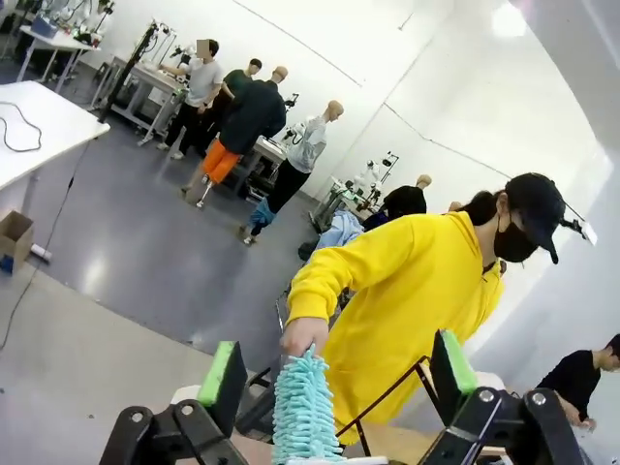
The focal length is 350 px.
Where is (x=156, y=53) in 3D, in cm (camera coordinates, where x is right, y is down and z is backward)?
(-251.4, -307.8, -447.9)

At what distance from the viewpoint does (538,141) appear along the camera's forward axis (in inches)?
137.96

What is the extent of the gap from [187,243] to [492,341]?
2556 millimetres

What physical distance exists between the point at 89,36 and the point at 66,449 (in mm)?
4354

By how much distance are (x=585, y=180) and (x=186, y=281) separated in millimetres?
2917

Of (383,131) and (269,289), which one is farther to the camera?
(383,131)

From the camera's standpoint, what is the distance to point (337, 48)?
532.4 centimetres

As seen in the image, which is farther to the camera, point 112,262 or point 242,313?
point 242,313

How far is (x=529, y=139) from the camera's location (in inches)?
143.66

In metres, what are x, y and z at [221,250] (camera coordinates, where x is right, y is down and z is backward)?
(-0.908, 0.001, -3.230)

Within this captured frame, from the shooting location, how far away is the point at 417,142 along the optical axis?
19.484 ft

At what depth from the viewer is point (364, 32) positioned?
5217 mm

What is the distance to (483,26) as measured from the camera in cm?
508.8

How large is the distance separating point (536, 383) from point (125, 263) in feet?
11.08

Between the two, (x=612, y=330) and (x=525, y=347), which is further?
(x=612, y=330)

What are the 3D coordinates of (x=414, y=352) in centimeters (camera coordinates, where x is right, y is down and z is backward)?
(25.2, 26.4, -85.6)

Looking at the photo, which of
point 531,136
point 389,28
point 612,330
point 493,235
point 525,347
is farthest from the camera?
point 389,28

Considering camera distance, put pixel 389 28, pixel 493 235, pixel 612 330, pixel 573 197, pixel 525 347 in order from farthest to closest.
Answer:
pixel 389 28 > pixel 612 330 > pixel 525 347 > pixel 573 197 > pixel 493 235

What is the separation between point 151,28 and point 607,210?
9.416ft

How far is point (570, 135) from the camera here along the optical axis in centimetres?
310.7

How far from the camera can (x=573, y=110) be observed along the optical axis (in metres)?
3.13

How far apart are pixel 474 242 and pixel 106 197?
117.06 inches

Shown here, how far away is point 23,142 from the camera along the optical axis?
0.89 metres
